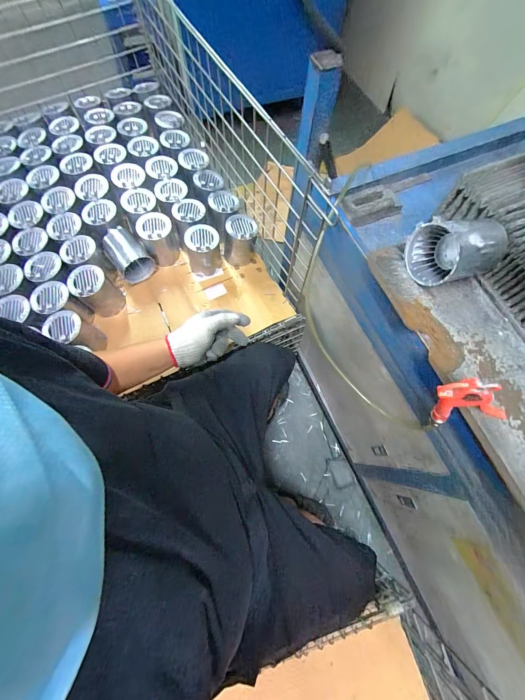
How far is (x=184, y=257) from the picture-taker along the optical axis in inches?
32.48

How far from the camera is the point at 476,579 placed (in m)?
0.566

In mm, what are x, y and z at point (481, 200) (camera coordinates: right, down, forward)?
(349, -238, 455)

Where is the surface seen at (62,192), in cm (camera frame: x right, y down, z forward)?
(-52.7, -41.4, 75.1)

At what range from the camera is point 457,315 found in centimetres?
46.1

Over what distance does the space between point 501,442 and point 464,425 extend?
0.144 ft

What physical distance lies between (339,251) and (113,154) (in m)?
0.694

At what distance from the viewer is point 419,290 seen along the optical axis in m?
0.467

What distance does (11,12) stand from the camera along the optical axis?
2.436 feet

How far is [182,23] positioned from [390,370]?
0.885 m

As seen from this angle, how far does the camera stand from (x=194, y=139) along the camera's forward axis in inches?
35.14

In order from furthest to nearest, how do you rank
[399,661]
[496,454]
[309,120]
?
[399,661] > [309,120] > [496,454]

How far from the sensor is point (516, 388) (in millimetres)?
424

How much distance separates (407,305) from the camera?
1.471 feet

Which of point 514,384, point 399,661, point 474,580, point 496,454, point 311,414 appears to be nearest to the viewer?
point 496,454

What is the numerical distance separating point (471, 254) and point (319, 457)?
92.6 cm

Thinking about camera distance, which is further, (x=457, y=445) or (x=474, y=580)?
(x=474, y=580)

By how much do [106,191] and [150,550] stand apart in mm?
847

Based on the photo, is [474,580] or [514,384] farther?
[474,580]

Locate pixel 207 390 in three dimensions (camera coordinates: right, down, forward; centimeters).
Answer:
(-11.9, 8.8, 61.2)

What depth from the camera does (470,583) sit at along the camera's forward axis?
59.6 cm

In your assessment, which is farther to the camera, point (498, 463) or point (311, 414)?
point (311, 414)

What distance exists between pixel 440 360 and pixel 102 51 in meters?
1.280
